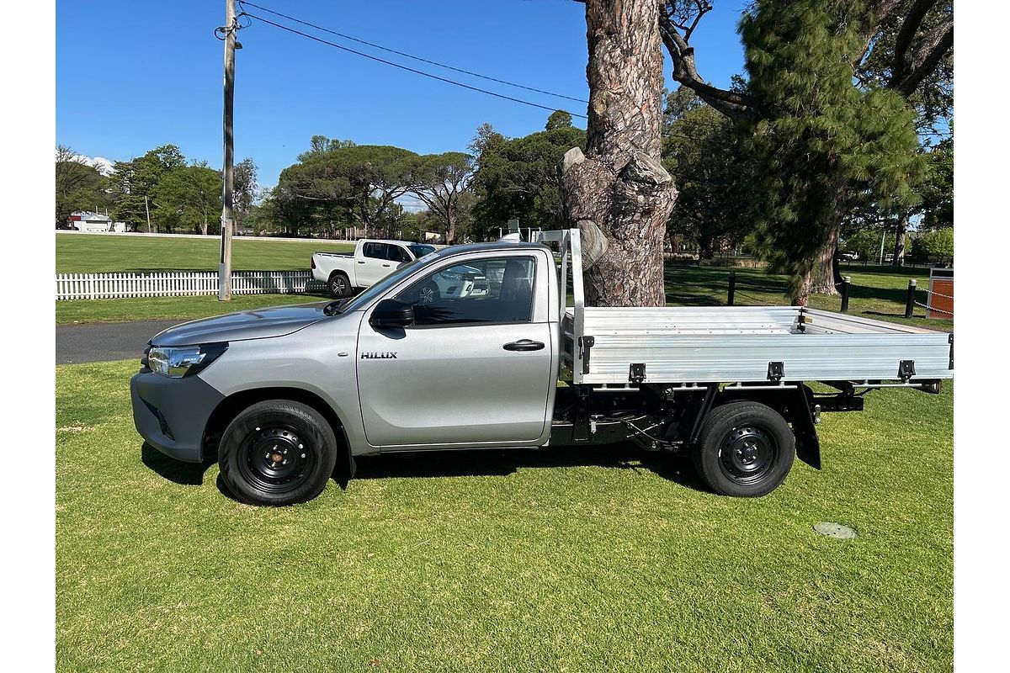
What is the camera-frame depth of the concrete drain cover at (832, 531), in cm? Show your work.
Edges: (812, 527), (856, 534)
Physical span across the view: about 30.4 cm
Span in pixels = sqrt((856 - 812)^2 + (534 - 527)^2) = 45 px
Focal length: about 640 px
Depth = focal length * physical span / span in pixels = 640 * 30.4 / 45 = 432.4 cm
